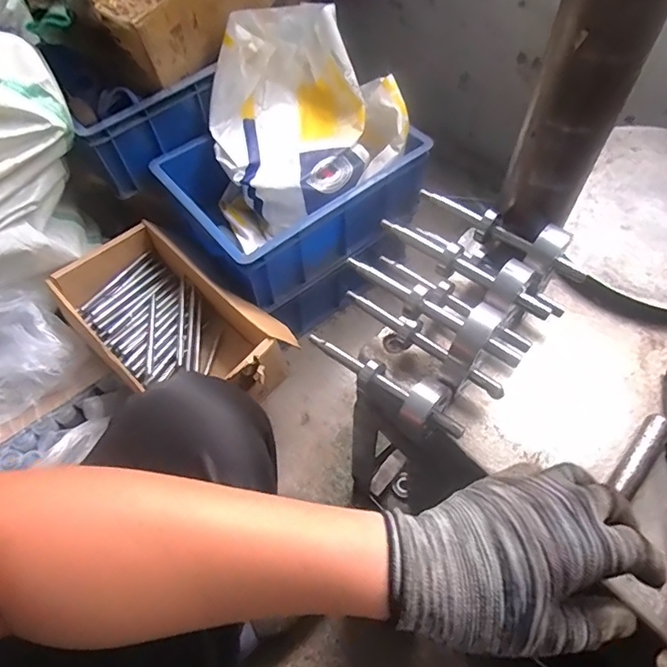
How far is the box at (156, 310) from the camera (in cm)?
84.2
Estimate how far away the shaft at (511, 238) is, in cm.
46.0
